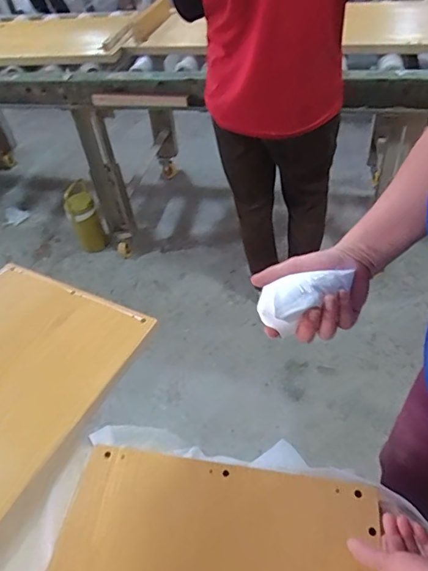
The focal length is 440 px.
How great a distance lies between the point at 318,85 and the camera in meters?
1.027

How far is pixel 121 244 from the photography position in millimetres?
1864

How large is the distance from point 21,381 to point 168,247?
121.1cm

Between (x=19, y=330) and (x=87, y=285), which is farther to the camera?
(x=87, y=285)

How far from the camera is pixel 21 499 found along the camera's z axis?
0.625 m

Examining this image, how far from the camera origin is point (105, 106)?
1.420 m

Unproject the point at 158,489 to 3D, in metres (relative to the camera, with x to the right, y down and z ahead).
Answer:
(-0.076, 0.279, 0.603)

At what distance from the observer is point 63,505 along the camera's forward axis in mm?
617

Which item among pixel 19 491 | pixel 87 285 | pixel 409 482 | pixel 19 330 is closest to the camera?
pixel 19 491

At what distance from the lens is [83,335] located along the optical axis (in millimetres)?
810

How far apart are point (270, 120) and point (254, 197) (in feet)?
1.079

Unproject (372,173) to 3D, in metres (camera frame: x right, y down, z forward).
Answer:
(0.718, -0.507, 2.012)

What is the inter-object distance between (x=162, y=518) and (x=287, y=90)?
88.1cm

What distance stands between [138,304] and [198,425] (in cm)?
57.0

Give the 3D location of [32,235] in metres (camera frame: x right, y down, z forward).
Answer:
(-0.842, -0.231, 2.055)

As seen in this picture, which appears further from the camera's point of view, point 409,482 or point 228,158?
point 228,158

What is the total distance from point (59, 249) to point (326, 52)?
1.381 meters

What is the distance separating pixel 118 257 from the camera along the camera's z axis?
1.913m

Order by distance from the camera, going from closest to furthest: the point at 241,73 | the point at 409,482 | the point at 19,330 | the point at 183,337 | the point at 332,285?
1. the point at 332,285
2. the point at 409,482
3. the point at 19,330
4. the point at 241,73
5. the point at 183,337

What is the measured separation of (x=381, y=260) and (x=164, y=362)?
1120mm

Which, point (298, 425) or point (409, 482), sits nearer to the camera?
point (409, 482)

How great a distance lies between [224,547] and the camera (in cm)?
55.1

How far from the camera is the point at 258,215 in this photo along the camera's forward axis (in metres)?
1.381
